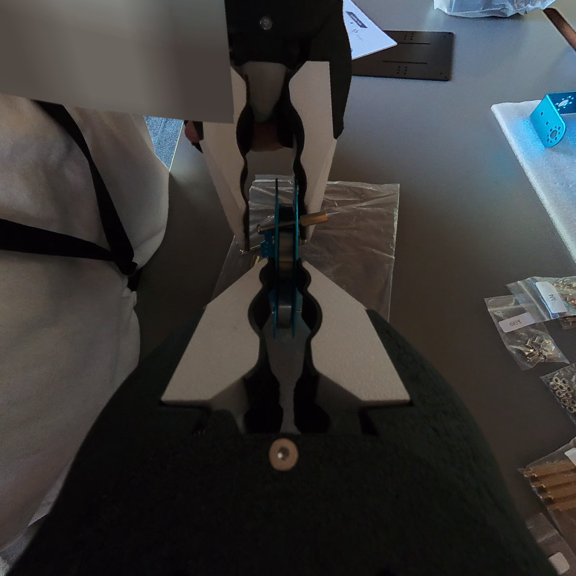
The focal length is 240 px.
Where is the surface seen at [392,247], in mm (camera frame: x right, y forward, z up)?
(110, 255, 42)

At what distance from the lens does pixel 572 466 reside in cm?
16.9

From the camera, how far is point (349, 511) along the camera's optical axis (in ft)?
0.138

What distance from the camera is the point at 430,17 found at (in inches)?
16.61

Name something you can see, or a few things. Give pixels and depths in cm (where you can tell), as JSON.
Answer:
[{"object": "brass standoff", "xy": [313, 217], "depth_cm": 14.5}, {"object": "clear plastic bag", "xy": [358, 236]}, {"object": "black plate", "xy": [414, 59], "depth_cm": 37.9}, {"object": "blue bracket", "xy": [553, 123], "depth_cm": 27.3}]

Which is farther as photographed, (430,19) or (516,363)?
(430,19)

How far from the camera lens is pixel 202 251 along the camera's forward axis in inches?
10.78

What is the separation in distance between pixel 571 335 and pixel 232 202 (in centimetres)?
29.5

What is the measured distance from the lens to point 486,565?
37 millimetres

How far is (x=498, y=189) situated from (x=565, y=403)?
0.714ft

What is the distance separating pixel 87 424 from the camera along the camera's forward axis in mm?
172

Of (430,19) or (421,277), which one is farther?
(430,19)

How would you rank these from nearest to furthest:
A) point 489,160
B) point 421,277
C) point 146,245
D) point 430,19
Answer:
point 421,277 → point 146,245 → point 489,160 → point 430,19

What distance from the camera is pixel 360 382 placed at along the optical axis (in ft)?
0.223

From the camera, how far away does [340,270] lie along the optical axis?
249 mm

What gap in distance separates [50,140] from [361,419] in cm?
25.2

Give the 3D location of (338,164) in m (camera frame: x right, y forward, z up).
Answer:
(0.064, 0.308, 0.158)

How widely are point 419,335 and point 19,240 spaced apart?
287 mm
